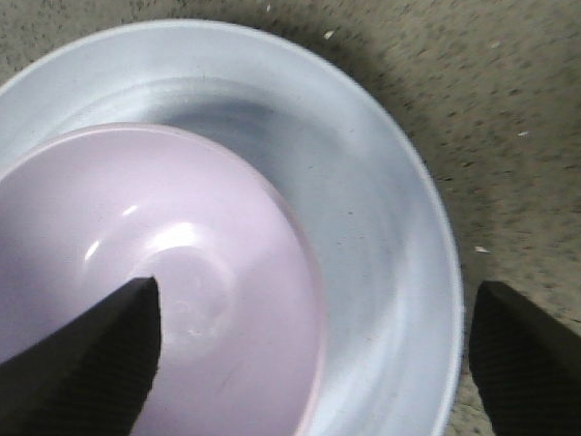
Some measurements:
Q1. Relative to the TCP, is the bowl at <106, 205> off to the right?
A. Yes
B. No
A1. B. No

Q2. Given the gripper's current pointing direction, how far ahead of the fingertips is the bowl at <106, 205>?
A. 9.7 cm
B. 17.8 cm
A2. A. 9.7 cm

